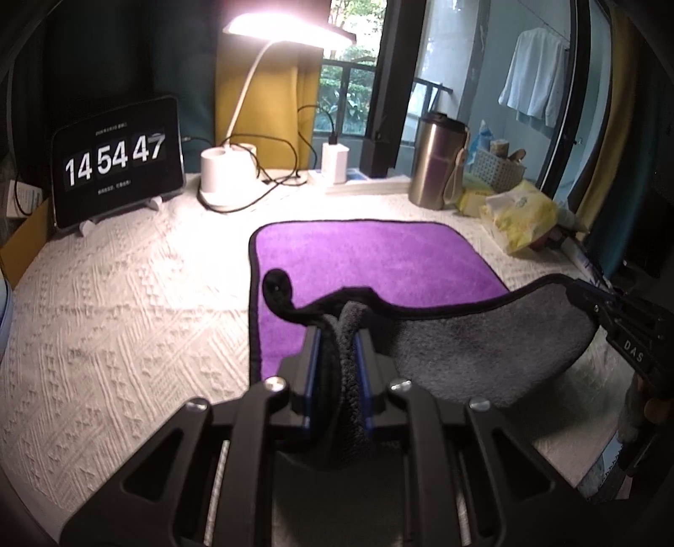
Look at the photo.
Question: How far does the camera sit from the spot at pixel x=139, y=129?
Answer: 280 millimeters.

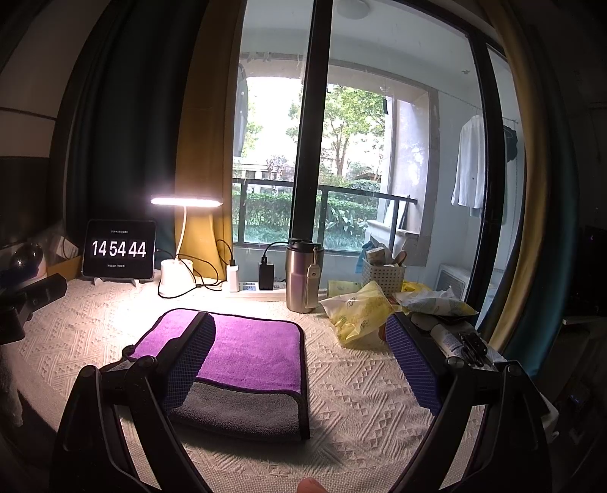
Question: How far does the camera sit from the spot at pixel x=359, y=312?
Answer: 404 millimeters.

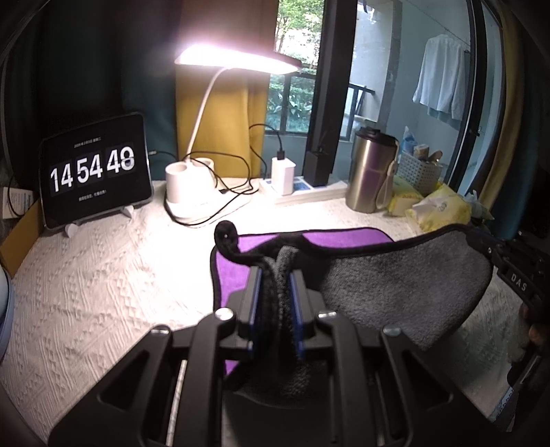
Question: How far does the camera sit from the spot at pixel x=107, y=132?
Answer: 277 millimeters.

